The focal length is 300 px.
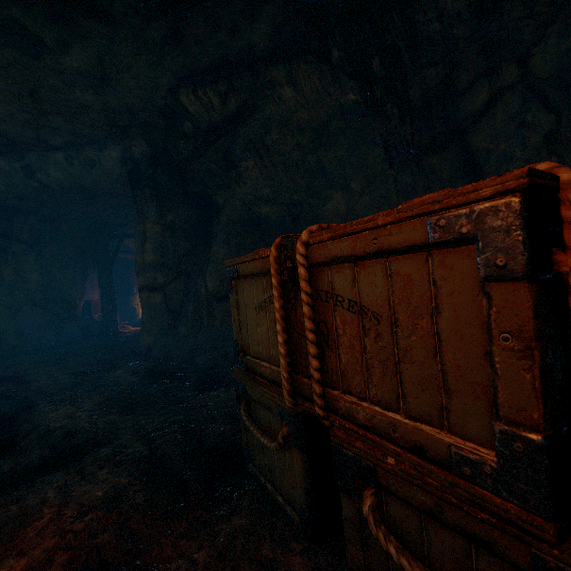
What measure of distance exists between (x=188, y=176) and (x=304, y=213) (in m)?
2.79

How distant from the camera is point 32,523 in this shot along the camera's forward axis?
1.91 meters

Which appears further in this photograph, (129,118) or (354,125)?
(129,118)

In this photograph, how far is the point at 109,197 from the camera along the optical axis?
892cm

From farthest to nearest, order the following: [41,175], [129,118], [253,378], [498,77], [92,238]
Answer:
[92,238], [41,175], [129,118], [498,77], [253,378]

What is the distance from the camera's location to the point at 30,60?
14.7 feet

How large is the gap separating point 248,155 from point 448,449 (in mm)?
6262

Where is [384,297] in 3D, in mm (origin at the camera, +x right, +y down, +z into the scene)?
(367, 46, 1124)

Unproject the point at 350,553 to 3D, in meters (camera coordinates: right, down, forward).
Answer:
(0.29, 1.20, 1.36)

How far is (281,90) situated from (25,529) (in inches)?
233

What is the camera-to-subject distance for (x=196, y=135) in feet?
19.2

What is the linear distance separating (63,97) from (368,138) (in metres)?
5.53

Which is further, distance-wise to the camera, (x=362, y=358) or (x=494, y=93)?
(x=494, y=93)

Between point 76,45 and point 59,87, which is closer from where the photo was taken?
point 76,45

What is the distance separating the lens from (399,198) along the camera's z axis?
18.0ft

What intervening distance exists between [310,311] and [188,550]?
5.09 feet

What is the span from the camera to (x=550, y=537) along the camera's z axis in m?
0.73

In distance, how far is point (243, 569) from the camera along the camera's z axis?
61.9 inches

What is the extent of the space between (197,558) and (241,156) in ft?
20.4

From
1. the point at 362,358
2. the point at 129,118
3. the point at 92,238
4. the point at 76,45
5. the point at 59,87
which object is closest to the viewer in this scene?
the point at 362,358

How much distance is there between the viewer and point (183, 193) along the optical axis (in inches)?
283

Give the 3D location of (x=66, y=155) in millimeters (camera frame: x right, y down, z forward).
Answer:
(-5251, -3124, 7166)

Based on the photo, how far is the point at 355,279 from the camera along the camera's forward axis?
4.08ft
